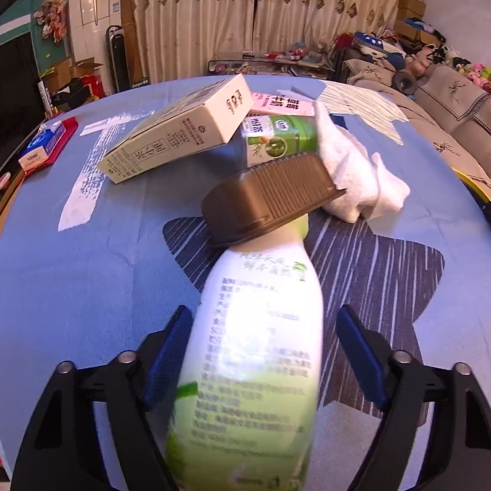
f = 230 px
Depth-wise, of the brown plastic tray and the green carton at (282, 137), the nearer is the brown plastic tray.
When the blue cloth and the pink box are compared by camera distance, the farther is the pink box.
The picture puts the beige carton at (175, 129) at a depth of 12.6cm.
